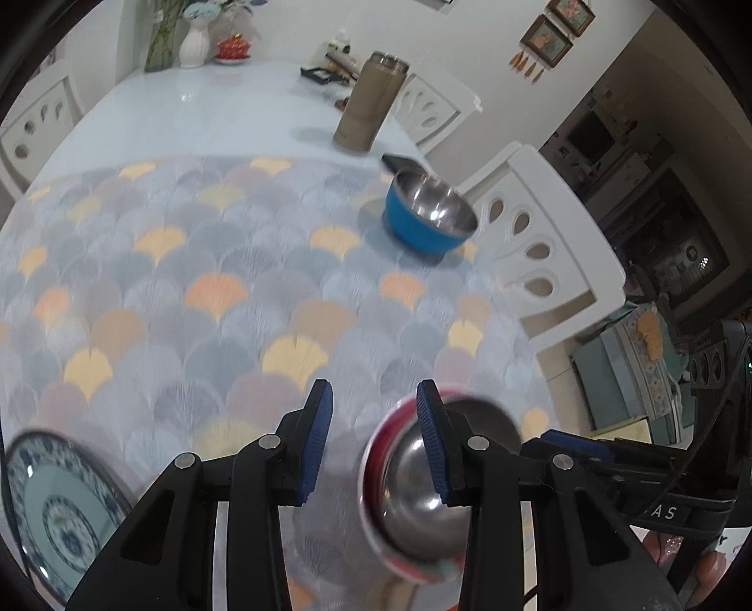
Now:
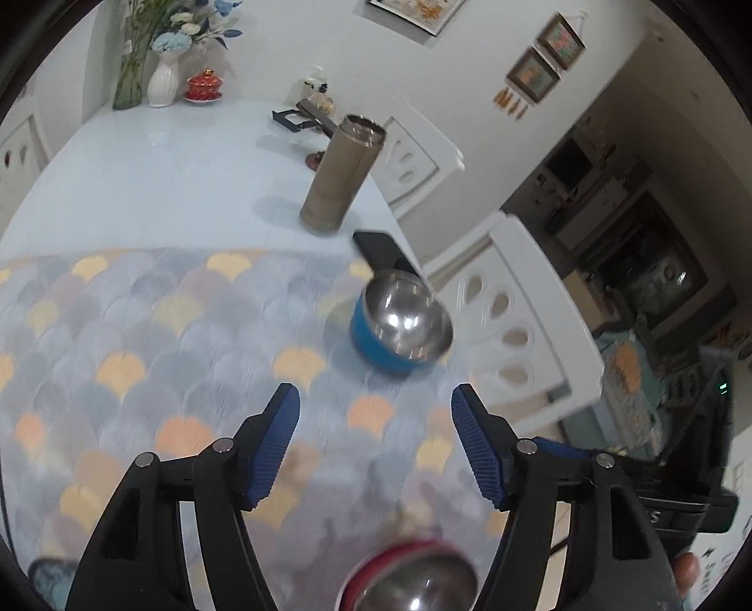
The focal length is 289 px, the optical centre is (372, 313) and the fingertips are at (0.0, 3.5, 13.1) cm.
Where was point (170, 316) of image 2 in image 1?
[214, 198]
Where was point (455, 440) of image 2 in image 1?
[485, 328]
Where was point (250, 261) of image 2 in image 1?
[290, 163]
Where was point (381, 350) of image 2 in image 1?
[414, 221]
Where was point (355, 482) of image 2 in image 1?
[387, 347]
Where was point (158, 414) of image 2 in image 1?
[191, 273]
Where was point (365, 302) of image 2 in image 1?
[396, 182]
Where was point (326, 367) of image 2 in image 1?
[360, 243]
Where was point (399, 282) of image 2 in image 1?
[427, 178]
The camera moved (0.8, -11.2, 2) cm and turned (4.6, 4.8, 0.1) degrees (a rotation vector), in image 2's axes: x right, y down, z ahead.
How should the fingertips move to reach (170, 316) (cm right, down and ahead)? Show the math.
Match in image 1: (214, 198)
Lens distortion: too large to triangulate
Estimated depth ≈ 24.8 cm
Right of the camera ≈ -21.1 cm
Down from the camera ≈ 0.4 cm
Offset = (right, down, depth) − fingertips = (-21.1, 0.4, 24.8) − (0.0, 3.5, 13.1) = (-21.1, -3.1, 11.7) cm
Between the fingers? no
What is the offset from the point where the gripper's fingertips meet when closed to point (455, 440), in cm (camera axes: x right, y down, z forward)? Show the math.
Match in image 1: (485, 328)
Lens distortion: too large to triangulate
Estimated depth ≈ 32.4 cm
Right of the camera ≈ 10.3 cm
Down from the camera ≈ 15.8 cm
Offset = (right, down, depth) − fingertips = (10.3, 15.8, 32.4) − (0.0, 3.5, 13.1) = (10.3, 12.3, 19.3) cm
Between the fingers? no
